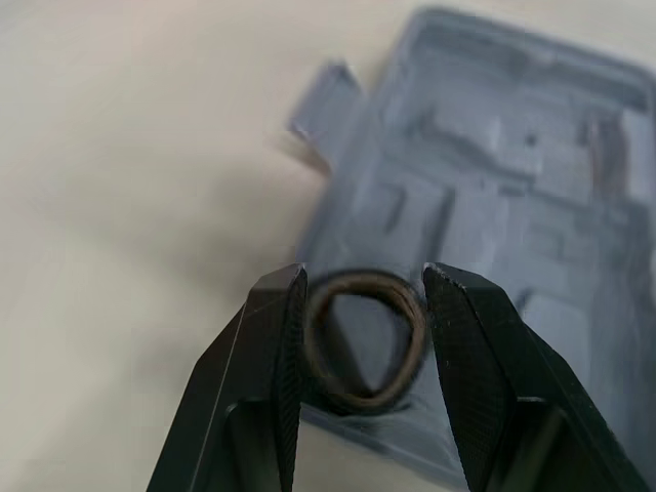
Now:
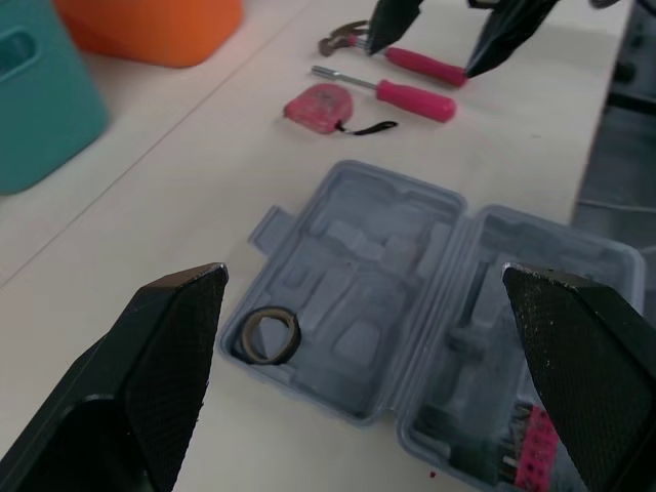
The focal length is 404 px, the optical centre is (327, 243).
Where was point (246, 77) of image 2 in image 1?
out of view
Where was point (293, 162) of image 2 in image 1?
[325, 16]
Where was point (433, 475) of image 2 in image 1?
out of view
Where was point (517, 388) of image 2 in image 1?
out of view
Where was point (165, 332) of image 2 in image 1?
on the gripper
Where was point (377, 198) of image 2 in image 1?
[494, 73]
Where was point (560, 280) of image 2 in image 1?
on the gripper
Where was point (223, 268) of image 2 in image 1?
on the gripper
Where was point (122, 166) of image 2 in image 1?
out of view
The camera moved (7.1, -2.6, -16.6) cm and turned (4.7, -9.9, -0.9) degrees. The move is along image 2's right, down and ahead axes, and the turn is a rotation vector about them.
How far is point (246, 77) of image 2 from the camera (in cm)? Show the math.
Same point in image 1: out of view, so can't triangulate
Depth by eye ≈ 47.4 cm
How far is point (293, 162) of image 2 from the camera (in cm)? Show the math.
Same point in image 1: (325, 16)
Lens distortion: small
Without the rotation = (325, 16) rotated by (-4.7, 9.9, 0.9) degrees = (397, 55)
Parallax in y = 55 - 162 = -107 px
Pixels from centre = 55 - 243 = -188 px
Depth = (focal length · move down - pixels from centre · move ahead) / parallax = (404 · (-2.6) - (-188) · (-16.6)) / (-107) = (-1050.4 - 3120.8) / (-107) = -4171.2 / (-107) = 39.0 cm
